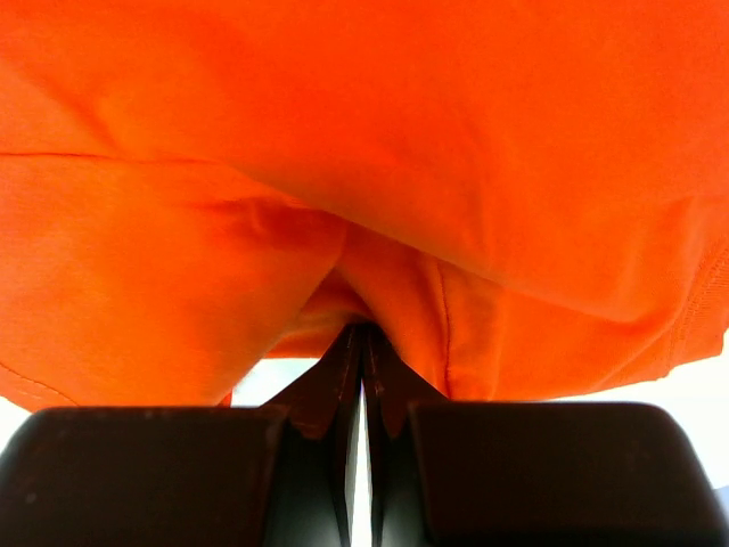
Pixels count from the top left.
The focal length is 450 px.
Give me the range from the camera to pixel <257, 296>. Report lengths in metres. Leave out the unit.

0.119

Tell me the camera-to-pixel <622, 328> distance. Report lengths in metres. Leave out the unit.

0.150

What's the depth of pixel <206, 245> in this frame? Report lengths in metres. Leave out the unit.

0.113

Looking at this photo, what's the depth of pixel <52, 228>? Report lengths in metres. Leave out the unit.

0.107

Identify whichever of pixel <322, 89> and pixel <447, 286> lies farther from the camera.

pixel <447, 286>

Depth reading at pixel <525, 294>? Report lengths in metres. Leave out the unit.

0.138

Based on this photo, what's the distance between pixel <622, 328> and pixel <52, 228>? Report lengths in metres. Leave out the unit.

0.171

